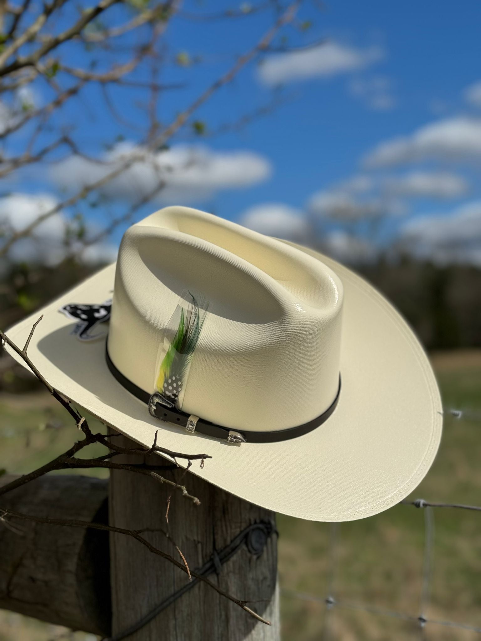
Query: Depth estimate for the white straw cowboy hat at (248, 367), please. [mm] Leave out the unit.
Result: 729
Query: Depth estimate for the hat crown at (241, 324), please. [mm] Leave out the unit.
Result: 738
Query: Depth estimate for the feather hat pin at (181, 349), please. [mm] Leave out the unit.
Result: 727
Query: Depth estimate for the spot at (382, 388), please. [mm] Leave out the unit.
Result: 883
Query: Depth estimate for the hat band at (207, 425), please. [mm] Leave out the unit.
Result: 742
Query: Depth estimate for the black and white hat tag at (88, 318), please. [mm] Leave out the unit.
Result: 858
